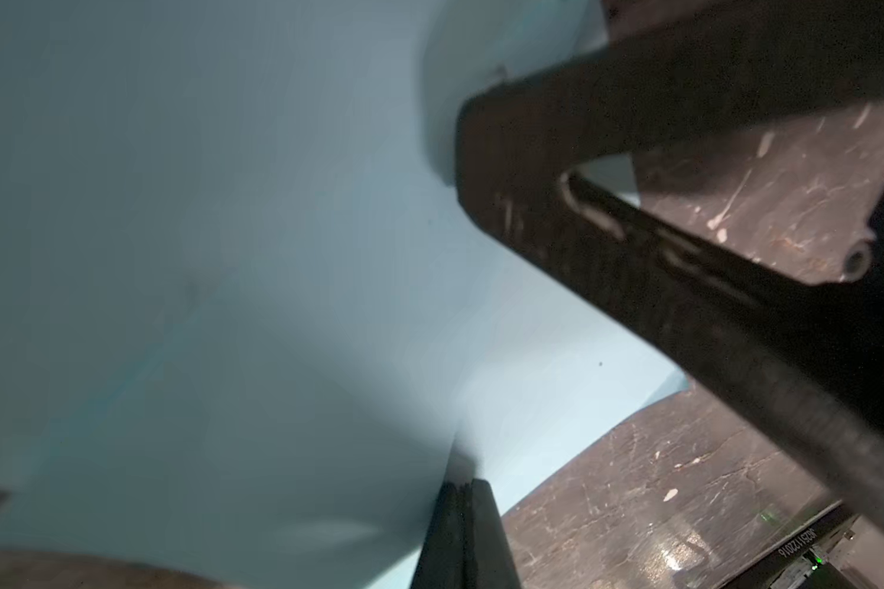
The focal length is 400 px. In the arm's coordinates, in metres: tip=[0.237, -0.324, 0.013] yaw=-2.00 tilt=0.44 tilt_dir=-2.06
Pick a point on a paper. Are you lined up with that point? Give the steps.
Paper: at (176, 221)
Going straight down, the gripper lands at: (456, 497)
Error right in the picture ≈ -0.036 m
Error up in the picture ≈ 0.072 m
Picture right, in the arm's axes = (cos(yaw), sin(yaw)) = (cos(-2.00), sin(-2.00)) = (-0.416, -0.909)
Picture up, in the arm's axes = (-sin(yaw), cos(yaw)) = (0.909, -0.416)
Move = error right · picture right + error up · picture up = -0.036 · (-0.416, -0.909) + 0.072 · (0.909, -0.416) = (0.080, 0.003) m
Goal = tip + move = (0.237, -0.324) + (0.080, 0.003) = (0.317, -0.321) m
Length of the move = √(0.080² + 0.003²) = 0.080 m
Lined up (within 0.02 m)? 0.080 ≥ 0.02, so no
